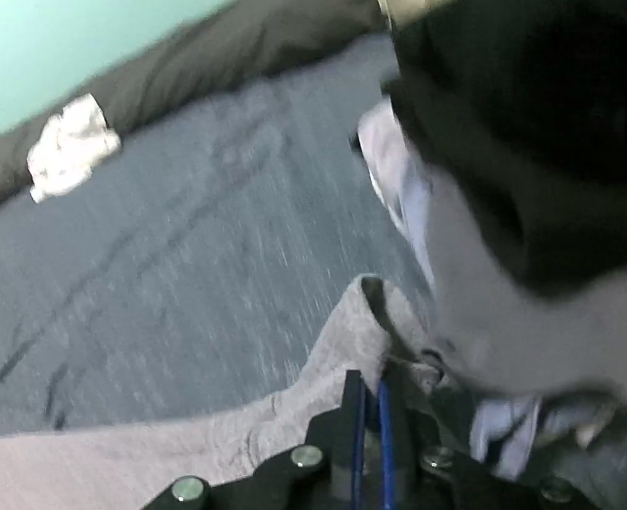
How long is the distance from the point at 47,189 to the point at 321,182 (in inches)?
31.26

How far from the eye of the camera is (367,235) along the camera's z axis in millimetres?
318

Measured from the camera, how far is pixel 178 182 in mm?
554

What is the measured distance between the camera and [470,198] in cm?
14.1

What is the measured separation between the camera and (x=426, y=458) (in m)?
0.069

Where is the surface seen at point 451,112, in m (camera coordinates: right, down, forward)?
(0.053, -0.058, 0.137)

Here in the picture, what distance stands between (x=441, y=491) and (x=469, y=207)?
4.37 inches

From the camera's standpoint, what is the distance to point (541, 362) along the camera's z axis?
90mm

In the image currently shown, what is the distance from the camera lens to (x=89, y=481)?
0.655 ft

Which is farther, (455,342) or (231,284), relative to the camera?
(231,284)

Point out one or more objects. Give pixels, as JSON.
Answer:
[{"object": "grey garment", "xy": [360, 329]}]

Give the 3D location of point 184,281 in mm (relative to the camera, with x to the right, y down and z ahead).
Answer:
(-128, 24, 360)

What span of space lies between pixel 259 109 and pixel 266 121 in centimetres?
9.1

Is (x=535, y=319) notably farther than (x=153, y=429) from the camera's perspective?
No

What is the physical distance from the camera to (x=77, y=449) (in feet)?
0.726

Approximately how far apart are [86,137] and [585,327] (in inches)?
41.48

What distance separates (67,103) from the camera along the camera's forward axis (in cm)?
87.8

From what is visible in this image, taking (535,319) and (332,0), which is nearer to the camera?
(535,319)
